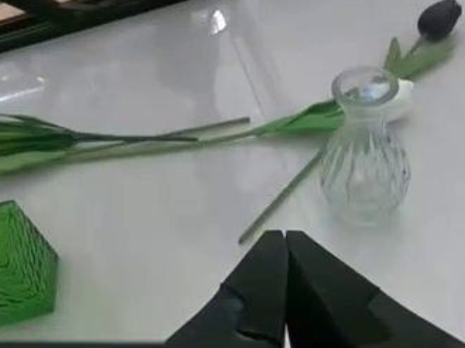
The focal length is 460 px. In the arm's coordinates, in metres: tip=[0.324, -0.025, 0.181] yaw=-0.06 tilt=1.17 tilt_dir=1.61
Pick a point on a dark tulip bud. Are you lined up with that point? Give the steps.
Dark tulip bud: pixel (438, 17)
Where the gripper would land if lowered vertically: below the picture
Gap right in the picture ≈ 0.148 m
Gap up in the picture ≈ 0.360 m
Picture right, in the arm's axes = (cos(yaw), sin(yaw)) = (cos(-0.06), sin(-0.06)) = (0.998, -0.060)
Picture up, in the arm's axes = (-sin(yaw), cos(yaw)) = (0.060, 0.998)
Move = gap right × picture right + gap up × picture up = 0.148 × (0.998, -0.060) + 0.360 × (0.060, 0.998) = (0.169, 0.350) m
New position = tip + move = (0.324, -0.025) + (0.169, 0.350) = (0.493, 0.325) m
Distance to move = √(0.169² + 0.350²) = 0.389 m
Lined up (within 0.02 m)? 0.389 ≥ 0.02, so no
